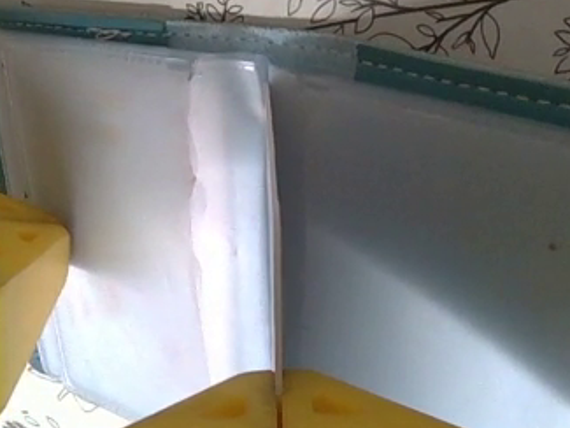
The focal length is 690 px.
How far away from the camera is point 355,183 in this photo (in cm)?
12.4

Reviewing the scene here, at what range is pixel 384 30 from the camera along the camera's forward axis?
0.114m

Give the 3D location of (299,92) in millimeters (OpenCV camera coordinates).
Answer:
(2, -22, 122)

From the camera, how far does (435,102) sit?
0.367ft

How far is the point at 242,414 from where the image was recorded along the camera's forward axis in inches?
3.18

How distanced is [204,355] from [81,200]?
0.147ft

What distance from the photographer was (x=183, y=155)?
0.137 m

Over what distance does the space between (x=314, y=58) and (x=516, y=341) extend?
0.060 m

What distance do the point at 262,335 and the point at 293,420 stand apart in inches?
2.71

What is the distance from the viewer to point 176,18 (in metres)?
0.131

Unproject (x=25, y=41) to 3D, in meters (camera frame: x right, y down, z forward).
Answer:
(-0.057, -0.038, 0.146)

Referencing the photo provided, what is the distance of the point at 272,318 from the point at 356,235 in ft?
0.091

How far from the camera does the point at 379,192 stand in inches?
4.80

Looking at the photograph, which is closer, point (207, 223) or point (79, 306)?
point (207, 223)

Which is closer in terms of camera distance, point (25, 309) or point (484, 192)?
point (484, 192)

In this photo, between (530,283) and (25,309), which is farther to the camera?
(25,309)

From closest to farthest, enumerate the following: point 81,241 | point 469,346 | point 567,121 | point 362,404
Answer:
1. point 362,404
2. point 567,121
3. point 469,346
4. point 81,241

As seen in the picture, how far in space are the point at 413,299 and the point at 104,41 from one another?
0.080 meters

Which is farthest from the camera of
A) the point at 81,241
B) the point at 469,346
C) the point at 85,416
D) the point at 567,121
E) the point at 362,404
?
the point at 85,416

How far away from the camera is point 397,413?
0.259ft

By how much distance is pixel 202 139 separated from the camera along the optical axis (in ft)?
0.435

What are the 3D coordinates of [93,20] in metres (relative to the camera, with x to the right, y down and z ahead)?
(-0.040, -0.040, 0.139)

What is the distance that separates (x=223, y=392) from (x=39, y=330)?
77 mm
